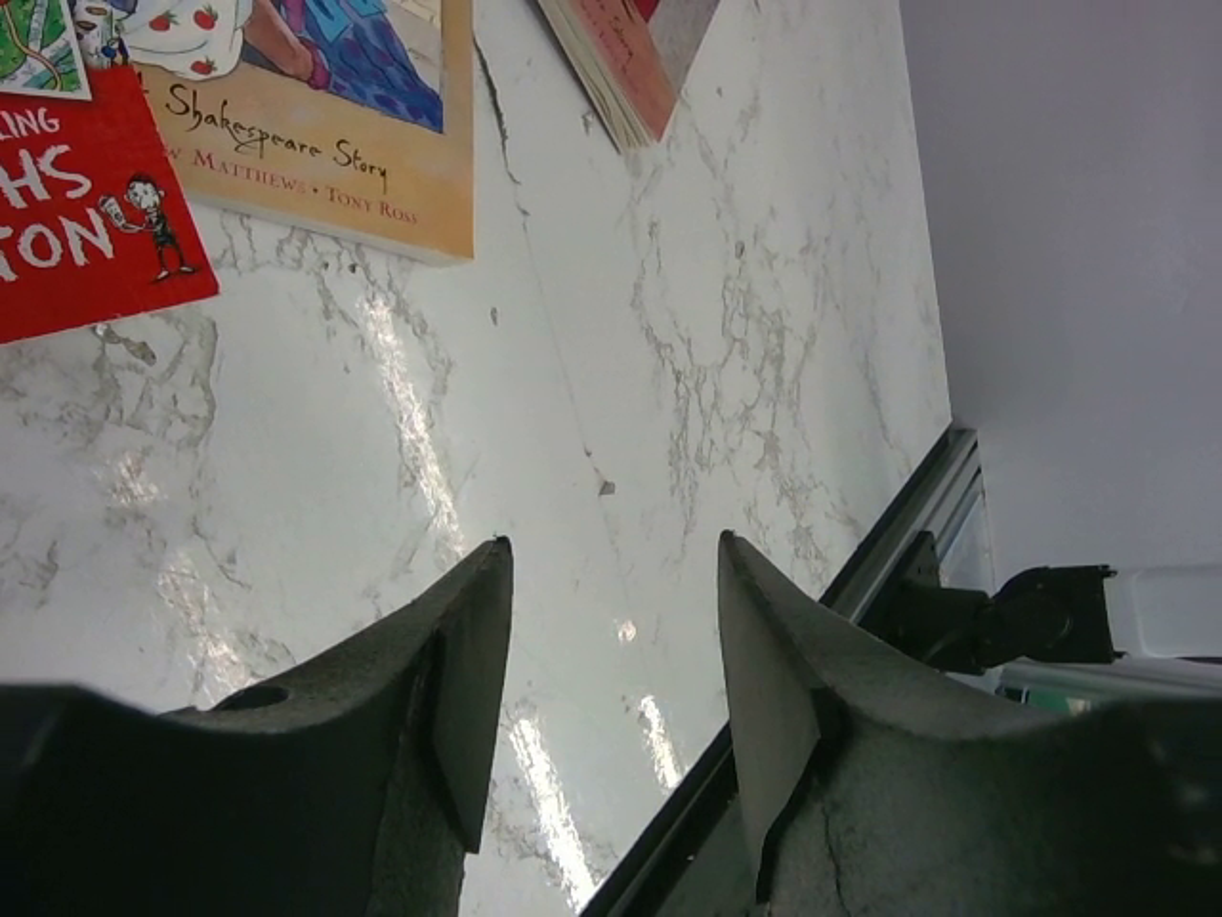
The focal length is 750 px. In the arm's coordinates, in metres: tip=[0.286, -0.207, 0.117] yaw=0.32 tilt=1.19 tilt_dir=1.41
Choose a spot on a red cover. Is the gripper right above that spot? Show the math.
Red cover: at (100, 239)
Where the gripper would land: (333, 546)
Error right in the picture ≈ -0.071 m
Error up in the picture ≈ 0.066 m
Picture right, in the arm's axes = (cos(yaw), sin(yaw)) = (cos(0.32), sin(0.32)) = (0.949, 0.315)
Picture up, in the arm's axes = (-sin(yaw), cos(yaw)) = (-0.315, 0.949)
Move = error right * picture right + error up * picture up = -0.071 * (0.949, 0.315) + 0.066 * (-0.315, 0.949) = (-0.088, 0.040) m
New position = tip + move = (0.286, -0.207) + (-0.088, 0.040) = (0.198, -0.167) m
Distance to move = sqrt((-0.088)^2 + 0.040^2) = 0.097 m
Lined up (within 0.02 m)? 0.097 >= 0.02, so no
